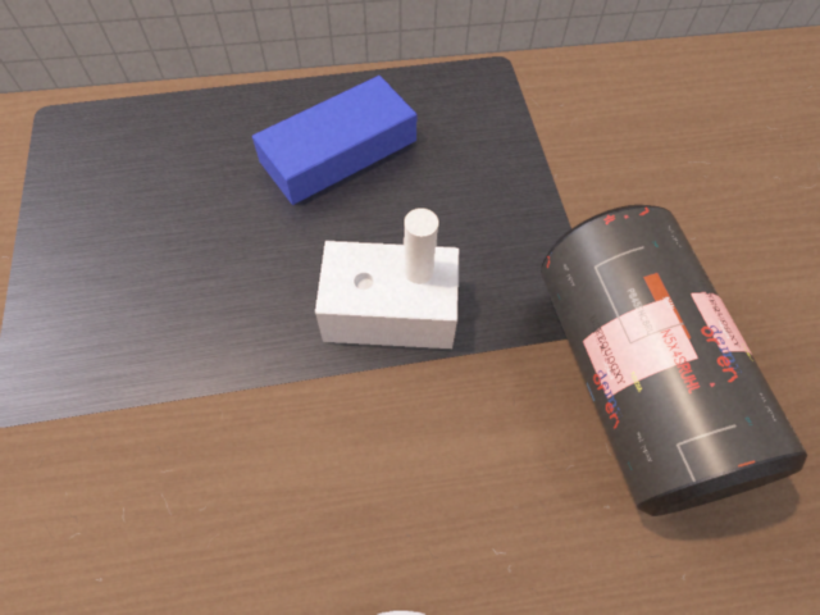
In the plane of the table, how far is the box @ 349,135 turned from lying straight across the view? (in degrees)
35 deg
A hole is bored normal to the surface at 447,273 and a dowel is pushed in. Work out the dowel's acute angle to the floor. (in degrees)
90 deg
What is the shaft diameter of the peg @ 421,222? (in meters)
0.014 m
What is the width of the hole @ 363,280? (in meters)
0.010 m
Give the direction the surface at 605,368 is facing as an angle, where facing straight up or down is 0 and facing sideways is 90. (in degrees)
68 deg
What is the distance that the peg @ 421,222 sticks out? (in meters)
0.039 m
